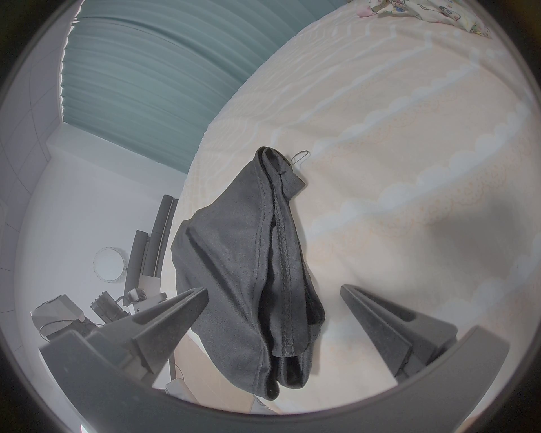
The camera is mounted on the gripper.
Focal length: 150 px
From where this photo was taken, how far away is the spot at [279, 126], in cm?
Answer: 19.8 cm.
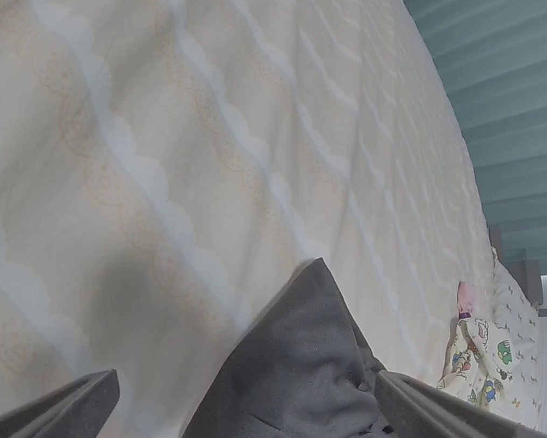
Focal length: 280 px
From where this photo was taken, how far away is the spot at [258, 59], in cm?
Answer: 19.7 cm.
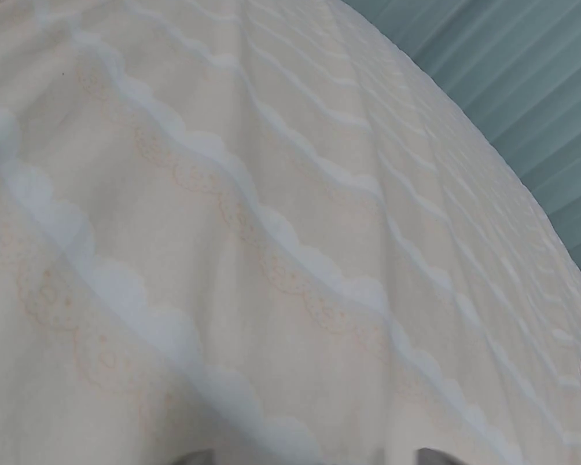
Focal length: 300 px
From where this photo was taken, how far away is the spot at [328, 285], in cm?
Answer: 13.5 cm.
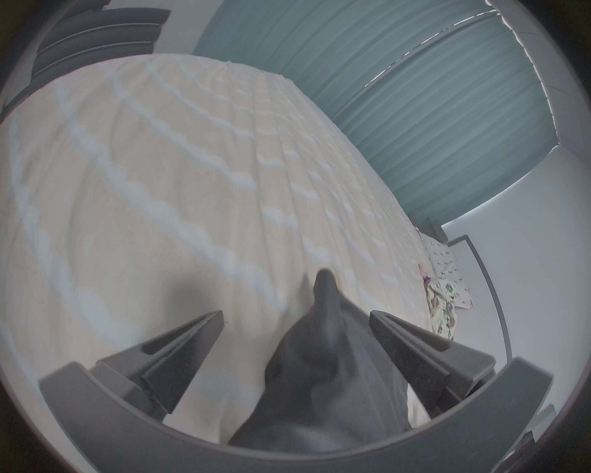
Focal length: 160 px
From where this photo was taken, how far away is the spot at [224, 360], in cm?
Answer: 7.6 cm.
